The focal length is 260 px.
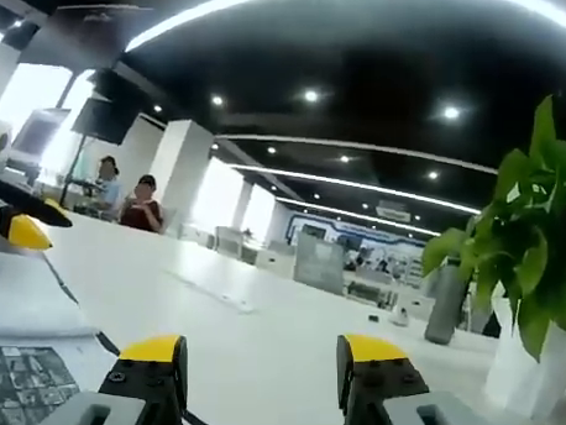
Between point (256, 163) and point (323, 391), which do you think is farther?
point (256, 163)

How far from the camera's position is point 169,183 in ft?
13.638

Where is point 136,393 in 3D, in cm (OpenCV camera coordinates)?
(-4.3, 5.5, 5.5)

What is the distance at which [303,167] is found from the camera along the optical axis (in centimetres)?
536.3

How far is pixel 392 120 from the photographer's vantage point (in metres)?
3.161

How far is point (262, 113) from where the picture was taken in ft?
12.596

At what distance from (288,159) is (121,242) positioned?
4.882 m

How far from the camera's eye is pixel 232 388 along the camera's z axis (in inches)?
6.41

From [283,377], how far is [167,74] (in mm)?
4127

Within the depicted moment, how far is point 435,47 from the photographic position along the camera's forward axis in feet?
6.003

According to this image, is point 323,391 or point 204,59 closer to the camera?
point 323,391

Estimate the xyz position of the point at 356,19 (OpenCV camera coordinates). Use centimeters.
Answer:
(72.6, -179.3, 186.5)

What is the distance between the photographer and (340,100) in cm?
313.5

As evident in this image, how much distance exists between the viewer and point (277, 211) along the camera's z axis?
5913mm

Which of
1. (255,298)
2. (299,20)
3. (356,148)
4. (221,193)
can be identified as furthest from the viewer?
(221,193)

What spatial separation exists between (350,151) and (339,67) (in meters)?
1.892

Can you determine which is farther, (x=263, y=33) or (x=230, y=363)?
(x=263, y=33)

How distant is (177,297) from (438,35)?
2.746 metres

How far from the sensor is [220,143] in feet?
17.180

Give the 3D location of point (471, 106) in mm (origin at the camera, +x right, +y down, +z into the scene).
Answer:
(2284, -1255, 2326)

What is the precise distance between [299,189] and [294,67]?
10.686 feet

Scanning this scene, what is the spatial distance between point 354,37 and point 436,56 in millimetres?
872

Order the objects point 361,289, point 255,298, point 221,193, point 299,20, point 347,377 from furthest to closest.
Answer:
point 221,193, point 361,289, point 299,20, point 255,298, point 347,377
